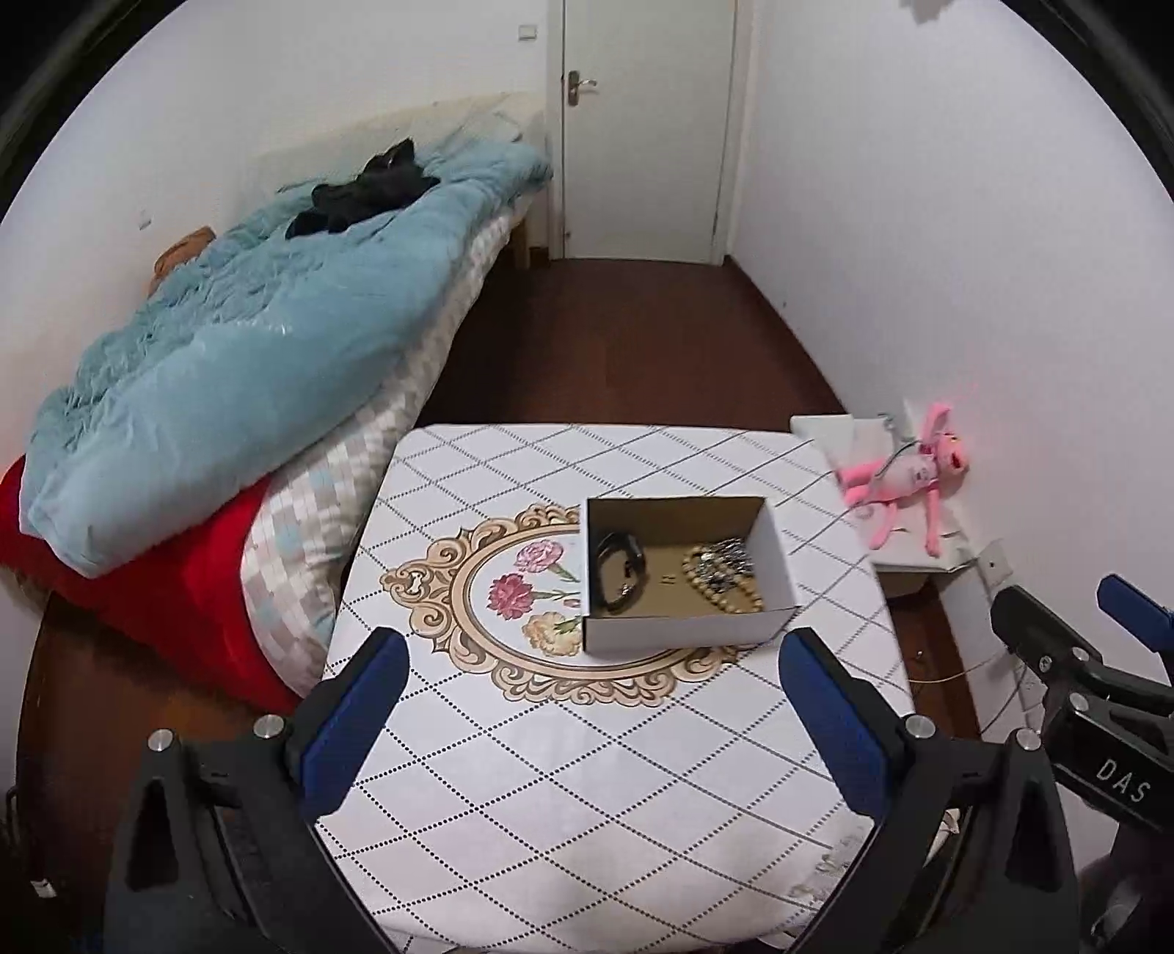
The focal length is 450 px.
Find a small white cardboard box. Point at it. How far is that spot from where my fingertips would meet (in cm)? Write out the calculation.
Where the fingertips would meet: at (591, 616), depth ≈ 13.1 cm
Small white cardboard box: at (727, 518), depth ≈ 42.3 cm
Forward = object depth − fingertip depth = 42.3 − 13.1 = 29.2 cm
Right of the fingertips ≈ 13.2 cm
Down from the fingertips ≈ -1.6 cm
Distance = √(forward² + right² + down²) = √(29.2² + 13.2² + (-1.6)²) = 32.1 cm
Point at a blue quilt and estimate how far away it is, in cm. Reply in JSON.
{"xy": [266, 339], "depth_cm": 41.8}
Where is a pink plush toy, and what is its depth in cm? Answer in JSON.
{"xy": [886, 481], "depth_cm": 80.2}
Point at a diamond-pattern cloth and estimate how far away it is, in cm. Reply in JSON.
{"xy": [495, 823], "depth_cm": 27.6}
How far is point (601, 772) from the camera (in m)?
0.31
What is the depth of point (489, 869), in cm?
24.9
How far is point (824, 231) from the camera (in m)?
1.16
